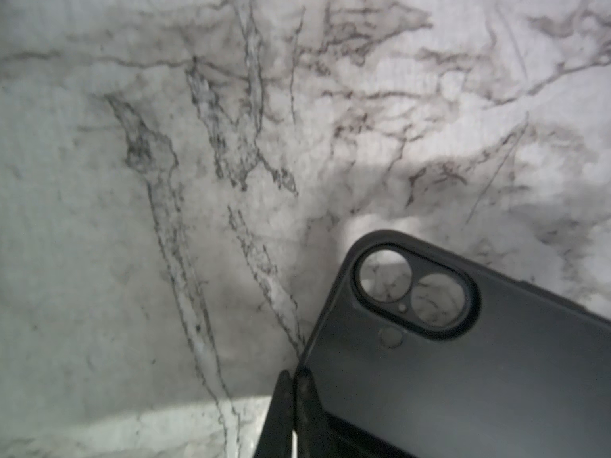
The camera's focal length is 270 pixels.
**Checking: how far is the spot at pixel (11, 284) from the spot at pixel (342, 232)? Give it in mm. Format: JSON**
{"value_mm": 105}

**Checking: how far is the spot at pixel (556, 146) from the spot at pixel (81, 228)? Give it in mm. Format: JSON**
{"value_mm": 176}

**Checking: how far is the spot at pixel (60, 94) from the spot at pixel (331, 355)? Give it in mm. Format: JSON**
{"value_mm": 112}

**Measure how much further back the spot at pixel (556, 146) is relative to the spot at pixel (60, 94). Give it in mm. Format: JSON**
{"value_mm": 42}

**What's the z-distance of the spot at pixel (331, 355) from the camera? Give it in mm. Format: JSON**
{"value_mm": 91}

**depth of the spot at pixel (81, 228)
Give it in mm. Format: JSON**
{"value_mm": 77}

**Please tell me the depth of the spot at pixel (248, 275) as seen from the camera. Give it in mm. Format: JSON**
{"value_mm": 90}

**Depth of the spot at pixel (11, 284) from the viewer? Give it in mm. Format: JSON**
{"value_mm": 74}

